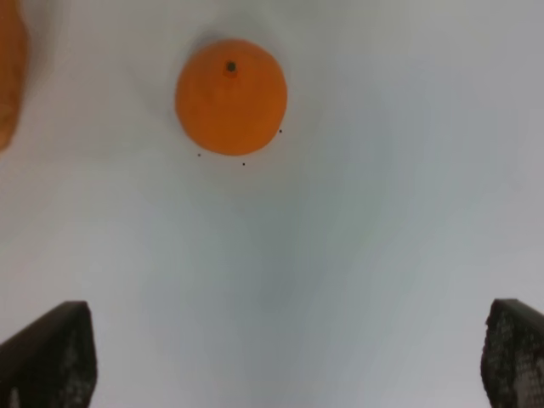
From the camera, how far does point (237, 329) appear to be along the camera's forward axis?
38.0cm

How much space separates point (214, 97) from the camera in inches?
13.18

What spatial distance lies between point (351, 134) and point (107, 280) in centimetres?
21.8

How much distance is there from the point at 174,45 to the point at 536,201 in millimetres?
306

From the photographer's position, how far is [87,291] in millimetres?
390

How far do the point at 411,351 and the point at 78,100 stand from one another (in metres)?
0.32

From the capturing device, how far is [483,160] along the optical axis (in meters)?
0.39

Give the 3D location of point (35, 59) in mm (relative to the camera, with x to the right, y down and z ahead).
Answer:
(-193, -121, 425)

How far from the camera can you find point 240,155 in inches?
15.82

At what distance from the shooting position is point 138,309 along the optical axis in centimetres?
38.6

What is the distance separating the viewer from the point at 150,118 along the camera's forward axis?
412 mm

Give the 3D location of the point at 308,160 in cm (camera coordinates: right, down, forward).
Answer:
(3.0, -3.7, 39.8)

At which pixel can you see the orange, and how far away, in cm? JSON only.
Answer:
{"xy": [231, 95], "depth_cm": 33.2}

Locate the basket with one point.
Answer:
(9, 76)

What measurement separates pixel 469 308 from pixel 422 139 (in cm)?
13.0

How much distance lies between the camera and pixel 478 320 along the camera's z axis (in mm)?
372
